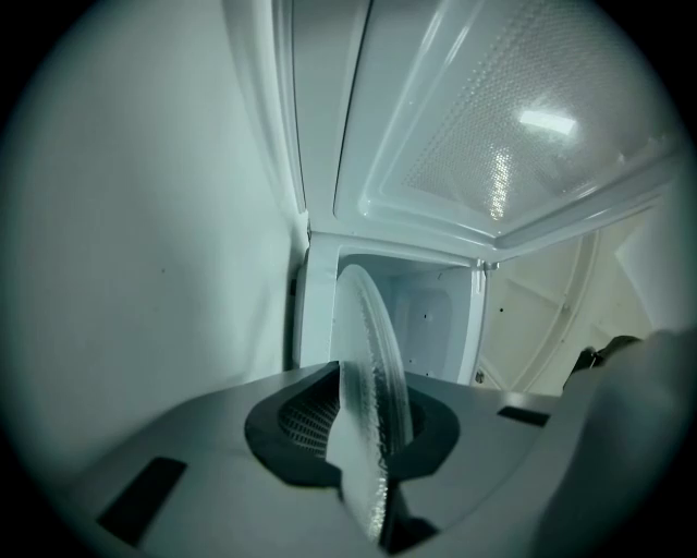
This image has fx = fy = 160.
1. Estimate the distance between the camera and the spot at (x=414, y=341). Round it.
It's about 32 centimetres away.
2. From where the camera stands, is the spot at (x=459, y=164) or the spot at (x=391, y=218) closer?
That would be the spot at (x=459, y=164).
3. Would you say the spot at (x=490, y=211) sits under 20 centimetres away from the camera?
yep
